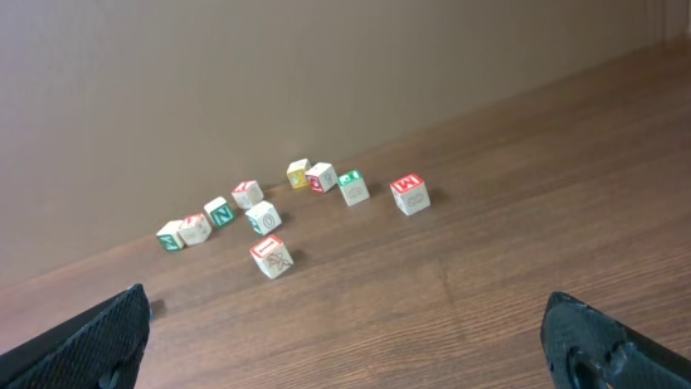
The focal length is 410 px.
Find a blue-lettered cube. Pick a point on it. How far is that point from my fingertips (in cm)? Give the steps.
Where the fingertips would meet: pixel (345, 311), depth: about 9.5 cm
Blue-lettered cube: pixel (351, 180), depth: about 51.0 cm
Ahead = object depth - fingertip depth = 51.0 - 9.5 = 41.5 cm
Right of the fingertips: about 0.7 cm
Down from the fingertips: about -1.0 cm
Distance = sqrt(ahead^2 + right^2 + down^2) = sqrt(41.5^2 + 0.7^2 + (-1.0)^2) = 41.5 cm
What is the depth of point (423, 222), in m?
0.431
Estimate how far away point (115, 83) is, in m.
0.564
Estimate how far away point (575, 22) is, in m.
0.586
